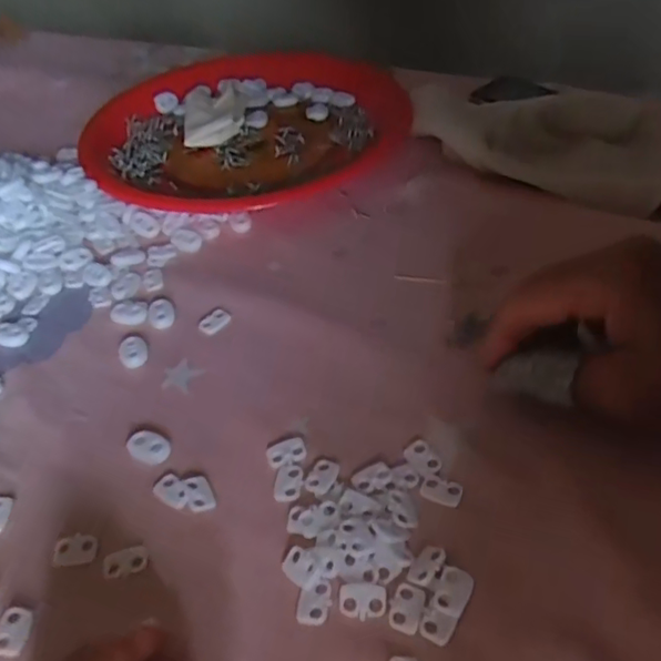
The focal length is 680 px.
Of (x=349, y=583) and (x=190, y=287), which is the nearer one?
(x=349, y=583)

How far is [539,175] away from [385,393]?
0.20 meters

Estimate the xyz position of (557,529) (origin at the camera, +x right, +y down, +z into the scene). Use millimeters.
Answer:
(95, 83, 285)

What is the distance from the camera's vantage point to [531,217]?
1.380 ft

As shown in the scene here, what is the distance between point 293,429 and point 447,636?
0.394 ft

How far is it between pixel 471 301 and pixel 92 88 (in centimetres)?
45.2

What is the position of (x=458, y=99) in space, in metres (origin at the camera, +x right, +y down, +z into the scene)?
(0.101, -0.183, 0.537)

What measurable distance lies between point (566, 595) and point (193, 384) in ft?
0.69

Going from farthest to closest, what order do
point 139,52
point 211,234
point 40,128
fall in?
point 139,52 > point 40,128 > point 211,234

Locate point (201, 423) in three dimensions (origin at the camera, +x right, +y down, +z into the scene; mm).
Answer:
(-66, 47, 346)

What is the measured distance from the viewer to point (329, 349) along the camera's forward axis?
37.2cm

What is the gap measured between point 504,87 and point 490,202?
0.623ft

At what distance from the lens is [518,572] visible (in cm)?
27.2

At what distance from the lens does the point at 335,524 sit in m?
0.29

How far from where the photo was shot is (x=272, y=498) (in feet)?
1.02

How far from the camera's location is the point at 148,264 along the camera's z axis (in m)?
0.44

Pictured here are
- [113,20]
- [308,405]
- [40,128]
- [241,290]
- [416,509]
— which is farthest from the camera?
[113,20]

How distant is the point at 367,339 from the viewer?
37.5cm

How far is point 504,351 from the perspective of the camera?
319 millimetres

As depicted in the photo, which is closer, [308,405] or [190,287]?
[308,405]

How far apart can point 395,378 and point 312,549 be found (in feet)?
0.35

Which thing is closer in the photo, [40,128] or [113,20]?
[40,128]

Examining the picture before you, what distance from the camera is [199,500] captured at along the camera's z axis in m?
0.31
